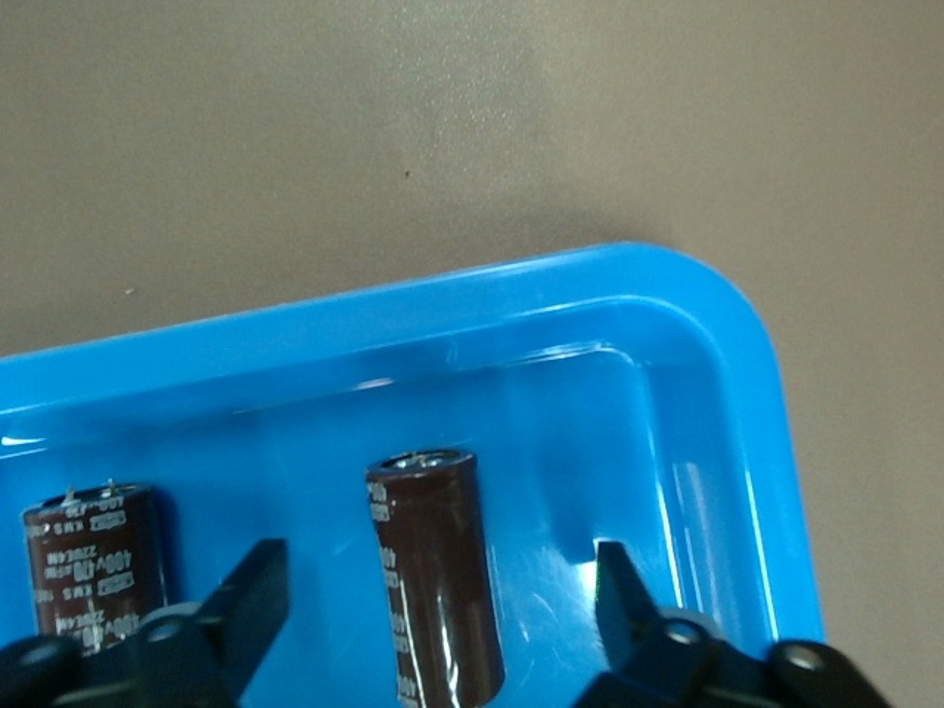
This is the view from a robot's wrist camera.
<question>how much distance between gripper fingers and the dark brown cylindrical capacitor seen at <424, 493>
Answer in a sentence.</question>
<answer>It's 4.1 cm.</answer>
